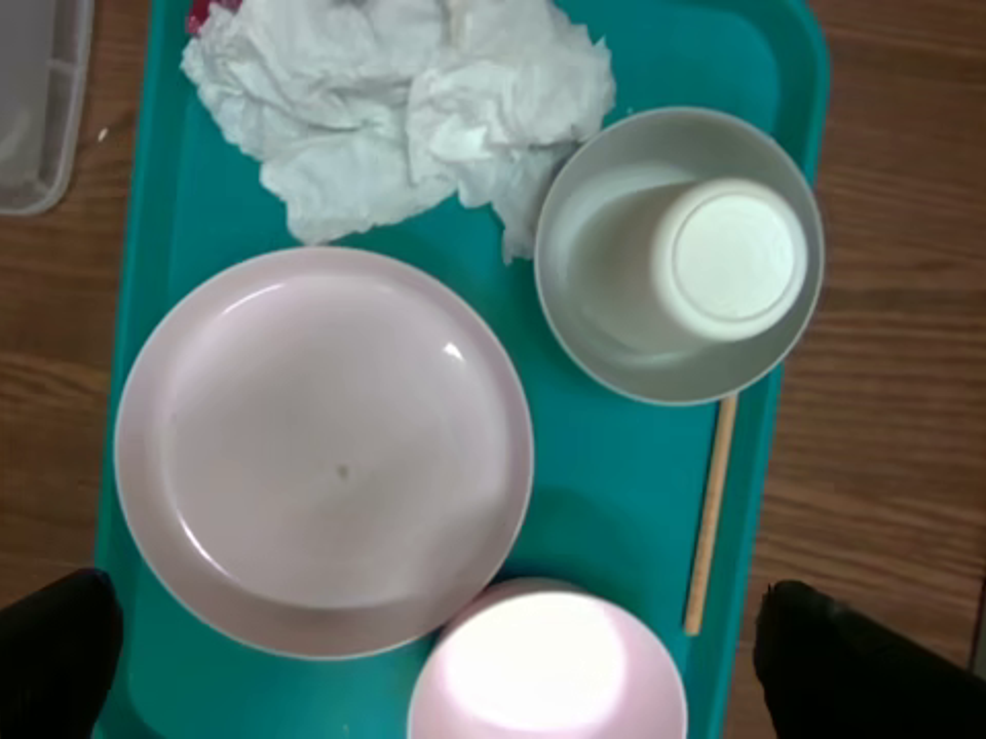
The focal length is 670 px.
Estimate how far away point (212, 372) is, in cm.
30.3
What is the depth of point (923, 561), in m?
0.33
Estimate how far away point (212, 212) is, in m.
0.31
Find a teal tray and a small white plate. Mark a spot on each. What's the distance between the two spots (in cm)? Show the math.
Teal tray: pixel (730, 54), depth ≈ 30.6 cm
Small white plate: pixel (323, 423), depth ≈ 31.1 cm
Offset in the image plane ≈ 25.4 cm
Depth offset = 31.1 - 30.6 = 0.5 cm
Distance = √(offset in the image plane² + depth offset²) = √(25.4² + 0.5²) = 25.4 cm
